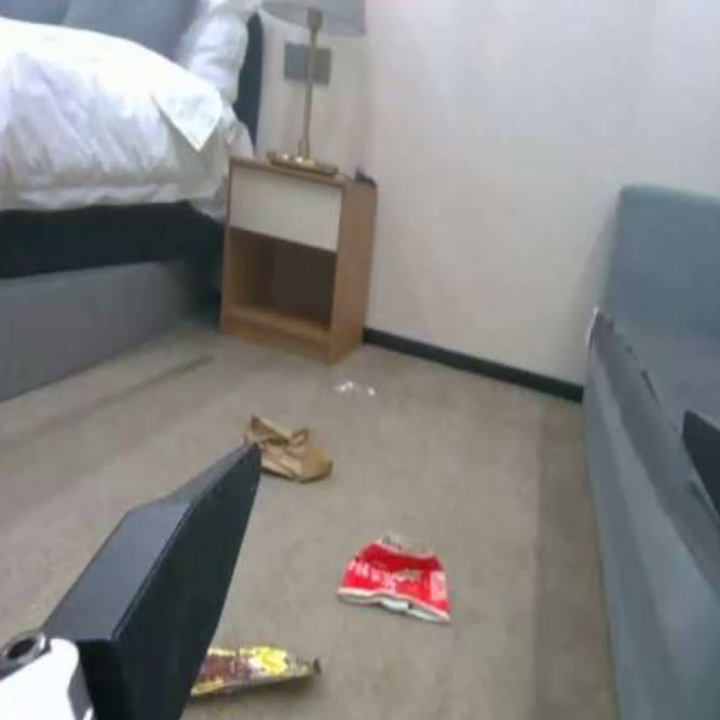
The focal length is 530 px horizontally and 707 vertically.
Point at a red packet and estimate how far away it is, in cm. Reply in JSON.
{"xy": [397, 575], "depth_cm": 82.0}
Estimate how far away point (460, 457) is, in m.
1.305
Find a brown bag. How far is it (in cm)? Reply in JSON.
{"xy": [293, 457], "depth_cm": 105.9}
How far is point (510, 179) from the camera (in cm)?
181.1
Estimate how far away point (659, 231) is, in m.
1.590
